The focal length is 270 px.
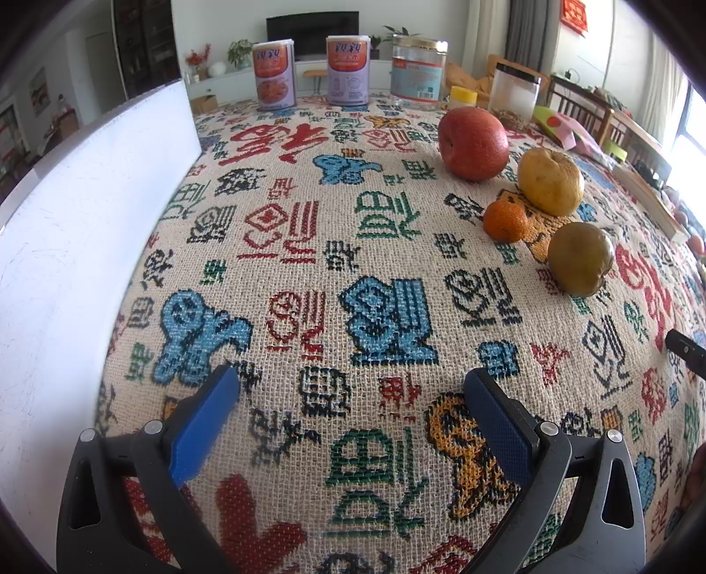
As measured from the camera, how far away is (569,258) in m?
0.124

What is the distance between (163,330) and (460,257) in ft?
0.588

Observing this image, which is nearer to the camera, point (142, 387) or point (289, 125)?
point (142, 387)

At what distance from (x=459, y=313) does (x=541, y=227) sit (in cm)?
12.6

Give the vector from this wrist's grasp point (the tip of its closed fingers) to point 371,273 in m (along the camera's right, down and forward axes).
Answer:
(0.012, -0.045, 0.019)

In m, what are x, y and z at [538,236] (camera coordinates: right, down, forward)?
(0.146, -0.043, 0.172)

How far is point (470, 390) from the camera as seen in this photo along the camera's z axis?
101 mm

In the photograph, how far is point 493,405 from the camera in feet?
0.265

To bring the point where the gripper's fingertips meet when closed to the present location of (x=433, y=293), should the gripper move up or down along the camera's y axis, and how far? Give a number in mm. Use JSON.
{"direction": "up", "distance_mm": 34}

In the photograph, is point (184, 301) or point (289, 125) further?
point (289, 125)

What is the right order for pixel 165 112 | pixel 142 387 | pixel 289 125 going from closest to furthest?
pixel 142 387
pixel 165 112
pixel 289 125

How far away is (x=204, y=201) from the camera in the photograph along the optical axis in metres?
0.195

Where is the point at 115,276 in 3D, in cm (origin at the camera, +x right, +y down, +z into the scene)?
(-15.1, -1.0, 12.8)

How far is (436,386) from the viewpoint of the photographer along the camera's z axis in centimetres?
11.1

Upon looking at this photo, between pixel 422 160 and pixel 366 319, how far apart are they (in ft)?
0.607

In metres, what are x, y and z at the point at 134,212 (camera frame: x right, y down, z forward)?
(-0.158, -0.059, 0.148)

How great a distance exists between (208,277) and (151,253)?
0.219 feet

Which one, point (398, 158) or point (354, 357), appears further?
point (398, 158)

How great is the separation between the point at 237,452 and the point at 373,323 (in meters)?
0.087

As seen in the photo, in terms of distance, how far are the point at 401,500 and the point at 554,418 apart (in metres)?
0.083

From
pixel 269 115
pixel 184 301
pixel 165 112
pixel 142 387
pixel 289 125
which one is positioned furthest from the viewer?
pixel 269 115

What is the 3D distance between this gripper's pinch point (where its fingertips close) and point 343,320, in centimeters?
2.1

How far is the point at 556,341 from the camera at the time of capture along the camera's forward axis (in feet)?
0.396

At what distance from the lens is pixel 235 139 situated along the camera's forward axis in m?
0.275

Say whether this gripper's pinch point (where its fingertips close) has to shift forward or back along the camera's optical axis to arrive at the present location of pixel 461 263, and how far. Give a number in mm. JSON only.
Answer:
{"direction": "forward", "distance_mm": 24}

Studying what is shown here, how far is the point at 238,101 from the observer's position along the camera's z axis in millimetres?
2066

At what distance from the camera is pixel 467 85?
1.415m
